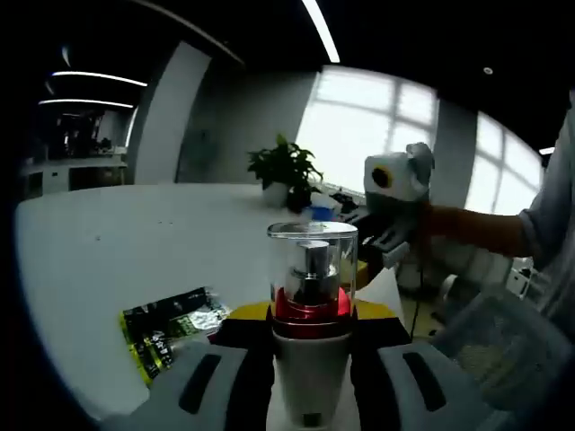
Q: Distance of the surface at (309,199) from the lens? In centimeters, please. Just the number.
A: 98.5
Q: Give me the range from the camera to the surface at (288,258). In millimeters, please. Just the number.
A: 80
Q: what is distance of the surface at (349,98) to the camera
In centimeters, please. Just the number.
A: 210.0
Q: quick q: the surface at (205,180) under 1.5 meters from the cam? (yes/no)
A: No
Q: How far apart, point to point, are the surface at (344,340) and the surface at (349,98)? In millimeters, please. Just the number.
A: 2687
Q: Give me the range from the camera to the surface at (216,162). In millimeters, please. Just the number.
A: 2569
